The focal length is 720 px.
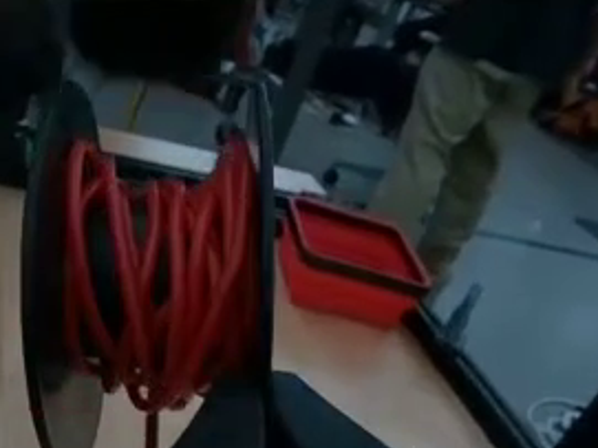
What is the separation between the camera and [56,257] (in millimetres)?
107

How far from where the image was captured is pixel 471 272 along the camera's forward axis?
9.812ft

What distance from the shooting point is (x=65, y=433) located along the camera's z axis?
11.2 cm

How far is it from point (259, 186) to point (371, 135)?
383.9 cm

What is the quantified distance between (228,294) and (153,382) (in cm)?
1.9

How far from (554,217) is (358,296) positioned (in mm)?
3776

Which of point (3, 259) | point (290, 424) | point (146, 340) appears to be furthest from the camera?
point (3, 259)

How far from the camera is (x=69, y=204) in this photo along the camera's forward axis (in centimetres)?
11.0

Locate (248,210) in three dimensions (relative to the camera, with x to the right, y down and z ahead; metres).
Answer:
(-0.008, -0.002, 0.114)

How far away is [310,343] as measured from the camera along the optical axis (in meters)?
0.543

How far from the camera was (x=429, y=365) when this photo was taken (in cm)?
58.3

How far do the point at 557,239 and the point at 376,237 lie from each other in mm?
3339

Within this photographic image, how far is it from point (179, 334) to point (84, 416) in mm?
28

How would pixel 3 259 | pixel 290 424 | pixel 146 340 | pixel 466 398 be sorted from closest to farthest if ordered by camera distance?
pixel 290 424
pixel 146 340
pixel 3 259
pixel 466 398

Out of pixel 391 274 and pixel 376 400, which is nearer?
pixel 376 400

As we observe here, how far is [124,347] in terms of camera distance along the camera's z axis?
0.109 m

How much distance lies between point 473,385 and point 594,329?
260.3 centimetres

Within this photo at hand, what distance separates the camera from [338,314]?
0.595m

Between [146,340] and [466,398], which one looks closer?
[146,340]

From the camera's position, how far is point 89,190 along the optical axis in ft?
0.370

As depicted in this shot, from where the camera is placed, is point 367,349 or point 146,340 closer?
point 146,340

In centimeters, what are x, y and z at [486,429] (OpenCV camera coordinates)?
(13.3, 14.9, 53.1)

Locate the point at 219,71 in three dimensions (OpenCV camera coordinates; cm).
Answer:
(-2.1, -4.0, 19.0)
